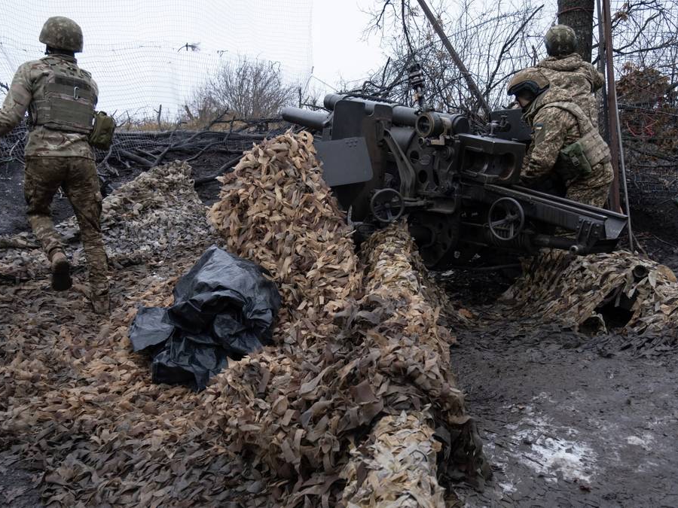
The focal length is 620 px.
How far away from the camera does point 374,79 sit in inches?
374

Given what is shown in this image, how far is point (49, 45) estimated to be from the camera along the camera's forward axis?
537 cm

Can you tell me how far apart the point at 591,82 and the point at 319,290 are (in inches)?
146

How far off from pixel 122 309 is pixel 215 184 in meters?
4.39

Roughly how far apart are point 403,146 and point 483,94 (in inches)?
126

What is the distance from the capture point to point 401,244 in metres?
5.15

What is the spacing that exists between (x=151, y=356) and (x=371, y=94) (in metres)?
5.59

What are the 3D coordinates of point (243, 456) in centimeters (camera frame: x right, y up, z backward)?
(-43, -92, -284)

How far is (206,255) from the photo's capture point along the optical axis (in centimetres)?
461

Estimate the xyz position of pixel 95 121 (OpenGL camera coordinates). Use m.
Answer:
(-2.14, 1.17, -5.51)

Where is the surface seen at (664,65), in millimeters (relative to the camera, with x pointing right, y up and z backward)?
(4436, 2570, -8486)

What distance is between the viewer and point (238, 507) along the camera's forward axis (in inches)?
101

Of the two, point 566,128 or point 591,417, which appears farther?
point 566,128

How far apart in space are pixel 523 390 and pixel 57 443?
8.45ft

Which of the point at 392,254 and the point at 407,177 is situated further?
the point at 407,177

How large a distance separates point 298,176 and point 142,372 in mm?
1942

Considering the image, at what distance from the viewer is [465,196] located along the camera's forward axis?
5537 mm

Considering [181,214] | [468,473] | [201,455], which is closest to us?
[468,473]

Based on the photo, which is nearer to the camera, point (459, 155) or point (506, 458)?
point (506, 458)

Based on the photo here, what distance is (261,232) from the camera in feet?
15.8

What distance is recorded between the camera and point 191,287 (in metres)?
4.23

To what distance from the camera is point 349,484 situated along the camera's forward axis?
213 centimetres

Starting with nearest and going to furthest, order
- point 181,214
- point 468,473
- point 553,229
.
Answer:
1. point 468,473
2. point 553,229
3. point 181,214
